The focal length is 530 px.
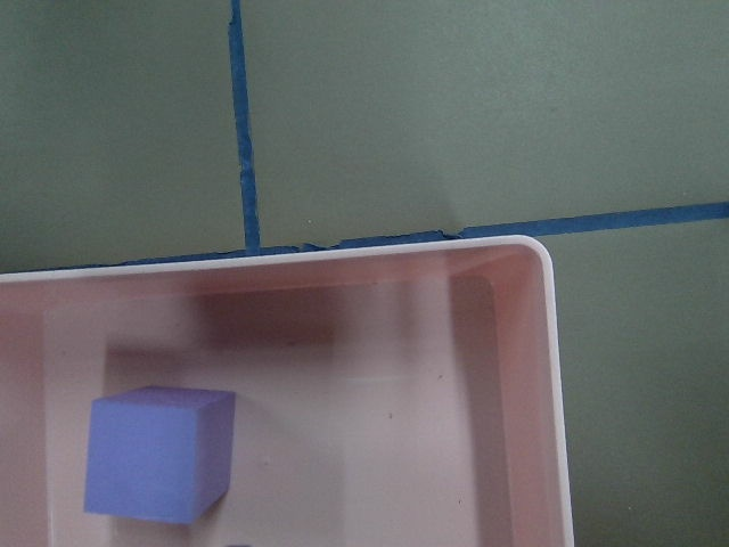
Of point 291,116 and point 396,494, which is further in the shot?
point 291,116

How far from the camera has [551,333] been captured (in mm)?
229

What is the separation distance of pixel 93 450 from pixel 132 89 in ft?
0.791

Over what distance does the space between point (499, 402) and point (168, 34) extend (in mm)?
336

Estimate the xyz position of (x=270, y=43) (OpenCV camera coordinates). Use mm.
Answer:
(-66, -157, 362)

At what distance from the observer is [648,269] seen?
32.8 cm

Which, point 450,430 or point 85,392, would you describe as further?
point 85,392

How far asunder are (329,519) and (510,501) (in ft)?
0.372

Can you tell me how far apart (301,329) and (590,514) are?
0.695 feet

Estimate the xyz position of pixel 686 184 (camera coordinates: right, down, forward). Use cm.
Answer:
(20.1, -5.5, 33.0)

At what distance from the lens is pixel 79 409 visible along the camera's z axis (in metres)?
0.354

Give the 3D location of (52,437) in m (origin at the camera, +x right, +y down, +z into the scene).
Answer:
(-0.211, 0.112, 0.354)

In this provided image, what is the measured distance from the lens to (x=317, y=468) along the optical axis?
33.6 cm

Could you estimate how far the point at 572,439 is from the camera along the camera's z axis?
12.80 inches

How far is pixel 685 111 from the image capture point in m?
0.333

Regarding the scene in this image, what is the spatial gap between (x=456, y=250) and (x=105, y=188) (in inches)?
10.25

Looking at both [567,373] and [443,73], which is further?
[443,73]

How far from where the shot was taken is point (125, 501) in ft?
0.933

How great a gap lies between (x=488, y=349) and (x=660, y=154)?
164 mm

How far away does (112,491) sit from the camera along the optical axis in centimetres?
28.5

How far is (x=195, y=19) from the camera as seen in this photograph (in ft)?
1.211
